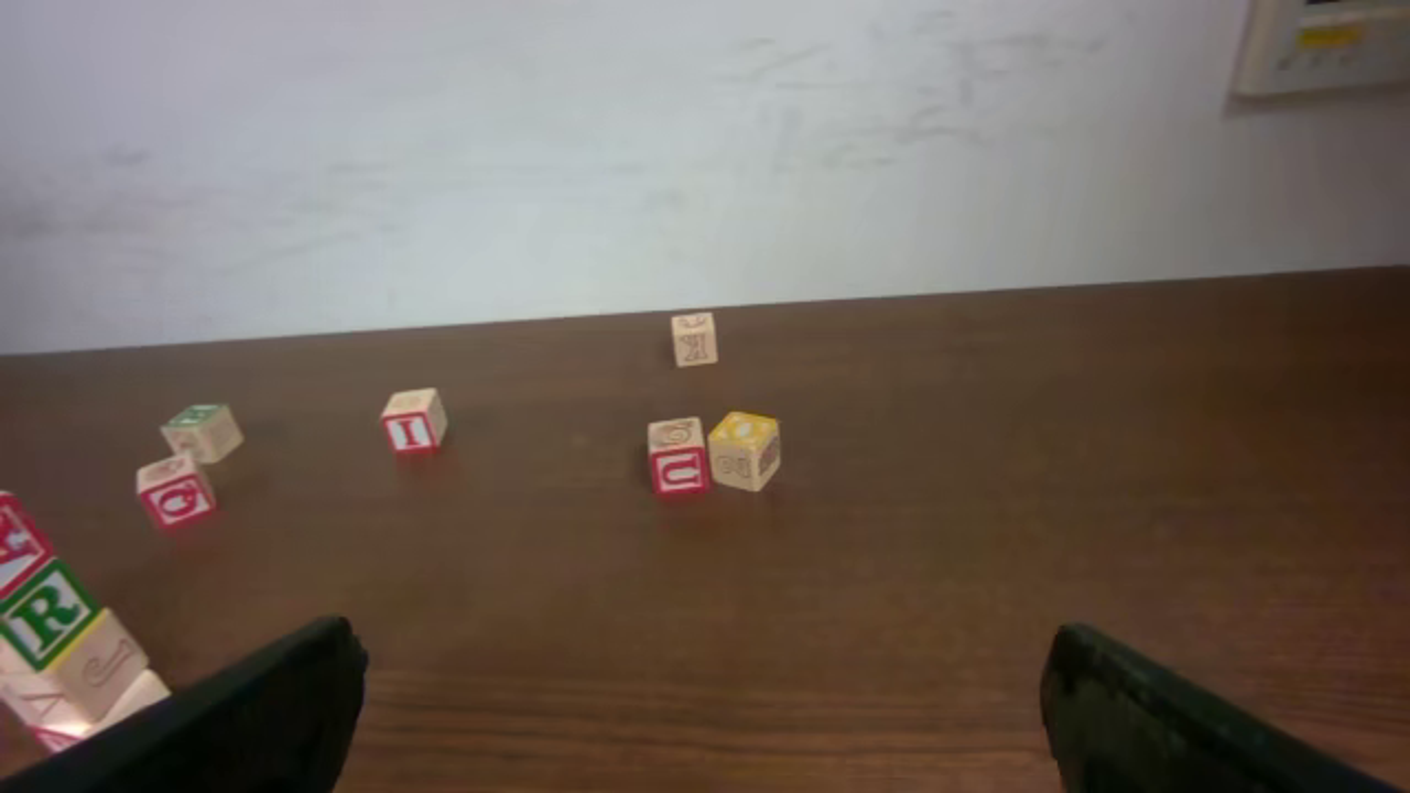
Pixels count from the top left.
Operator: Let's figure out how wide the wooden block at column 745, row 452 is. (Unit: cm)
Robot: 3.8 centimetres
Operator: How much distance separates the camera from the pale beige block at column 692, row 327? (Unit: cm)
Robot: 52.8 centimetres
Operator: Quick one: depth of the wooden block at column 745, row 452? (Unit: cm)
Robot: 38.8 centimetres
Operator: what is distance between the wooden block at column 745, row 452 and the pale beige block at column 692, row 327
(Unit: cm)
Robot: 16.5 centimetres
